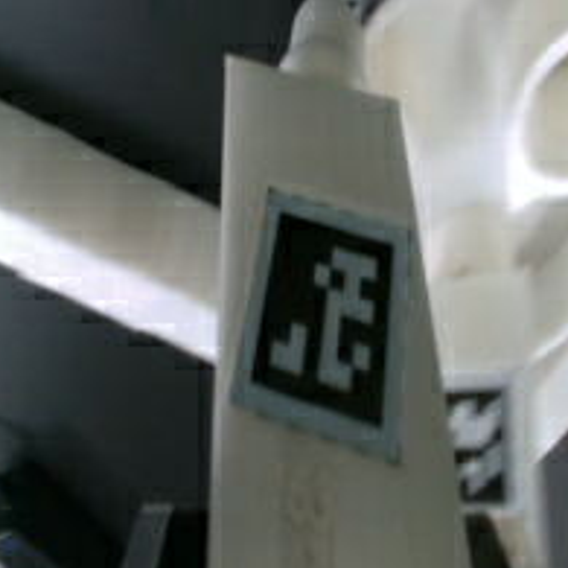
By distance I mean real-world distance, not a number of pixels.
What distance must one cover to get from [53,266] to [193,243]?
54 millimetres

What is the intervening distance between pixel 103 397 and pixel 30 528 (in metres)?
0.106

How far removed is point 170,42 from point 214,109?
0.068 feet

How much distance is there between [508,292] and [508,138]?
0.099 feet

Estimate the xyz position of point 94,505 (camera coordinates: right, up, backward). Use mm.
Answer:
(-147, -97, -361)

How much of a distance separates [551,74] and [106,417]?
0.264 metres

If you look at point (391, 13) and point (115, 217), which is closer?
point (391, 13)

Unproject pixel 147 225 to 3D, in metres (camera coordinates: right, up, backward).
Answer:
(-0.055, 0.013, -0.188)

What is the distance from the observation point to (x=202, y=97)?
0.177 metres

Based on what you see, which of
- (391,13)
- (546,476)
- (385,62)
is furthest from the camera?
(546,476)

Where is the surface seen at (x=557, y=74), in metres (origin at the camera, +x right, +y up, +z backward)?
(0.085, 0.037, -0.142)

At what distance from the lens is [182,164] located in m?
0.193

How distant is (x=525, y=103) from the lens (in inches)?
4.93

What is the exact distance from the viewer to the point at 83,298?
0.189m

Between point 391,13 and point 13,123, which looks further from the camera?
point 13,123

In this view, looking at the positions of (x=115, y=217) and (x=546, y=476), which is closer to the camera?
(x=115, y=217)

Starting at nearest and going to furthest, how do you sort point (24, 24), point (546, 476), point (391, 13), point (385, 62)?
point (391, 13) → point (385, 62) → point (24, 24) → point (546, 476)

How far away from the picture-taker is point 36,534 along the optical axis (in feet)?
1.114

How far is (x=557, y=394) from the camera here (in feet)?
0.568

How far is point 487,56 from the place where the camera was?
143 millimetres

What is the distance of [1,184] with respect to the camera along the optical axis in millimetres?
178

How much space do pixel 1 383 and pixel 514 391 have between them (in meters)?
0.295

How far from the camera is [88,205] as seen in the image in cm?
18.5
